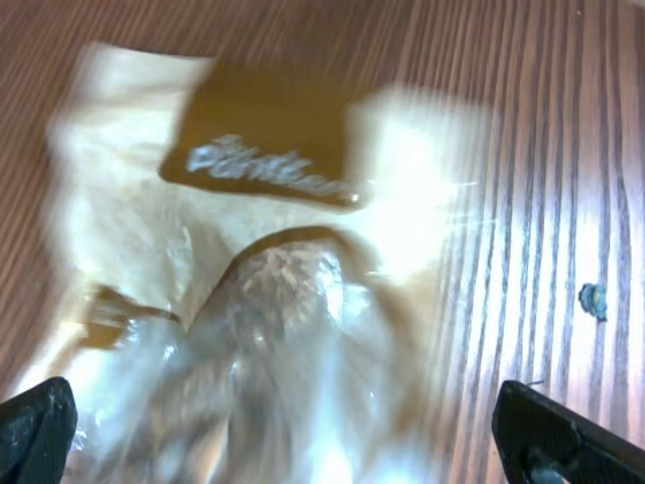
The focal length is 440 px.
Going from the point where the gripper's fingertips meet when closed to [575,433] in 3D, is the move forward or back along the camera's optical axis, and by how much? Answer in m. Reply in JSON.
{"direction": "back", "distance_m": 0.021}

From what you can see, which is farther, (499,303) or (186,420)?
(499,303)

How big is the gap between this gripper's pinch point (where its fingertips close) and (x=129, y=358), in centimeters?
8.8

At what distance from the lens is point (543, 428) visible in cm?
8.1

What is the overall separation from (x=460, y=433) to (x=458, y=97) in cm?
16.0

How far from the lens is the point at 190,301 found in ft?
0.55

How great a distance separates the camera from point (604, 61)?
0.26 meters

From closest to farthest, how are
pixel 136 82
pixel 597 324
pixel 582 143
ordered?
pixel 136 82 < pixel 597 324 < pixel 582 143

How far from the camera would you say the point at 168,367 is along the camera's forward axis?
159mm

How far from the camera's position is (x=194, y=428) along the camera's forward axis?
0.16 metres

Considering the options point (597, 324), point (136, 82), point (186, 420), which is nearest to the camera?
point (186, 420)

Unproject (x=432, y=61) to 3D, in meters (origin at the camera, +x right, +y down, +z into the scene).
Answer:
(0.056, -0.094, 0.232)

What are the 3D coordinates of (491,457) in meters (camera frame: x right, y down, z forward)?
(0.068, 0.088, 0.183)

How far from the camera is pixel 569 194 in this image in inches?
9.08

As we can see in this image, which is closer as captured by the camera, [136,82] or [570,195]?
[136,82]

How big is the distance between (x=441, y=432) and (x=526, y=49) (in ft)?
0.68

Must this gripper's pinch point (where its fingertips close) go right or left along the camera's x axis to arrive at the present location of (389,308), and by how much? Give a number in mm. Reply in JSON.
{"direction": "right", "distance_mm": 36}

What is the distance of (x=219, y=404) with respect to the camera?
0.16 m

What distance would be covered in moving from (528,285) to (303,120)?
0.13 m

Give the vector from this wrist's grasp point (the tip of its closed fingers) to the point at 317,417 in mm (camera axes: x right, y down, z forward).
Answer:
(7, 33, 74)

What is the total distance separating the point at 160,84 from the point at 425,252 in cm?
14.0

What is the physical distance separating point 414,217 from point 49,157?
159 mm

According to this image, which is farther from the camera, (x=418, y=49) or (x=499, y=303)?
(x=418, y=49)

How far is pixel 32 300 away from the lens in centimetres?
15.2

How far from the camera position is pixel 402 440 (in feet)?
0.58

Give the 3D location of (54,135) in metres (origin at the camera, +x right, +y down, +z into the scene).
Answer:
(-0.111, -0.044, 0.170)
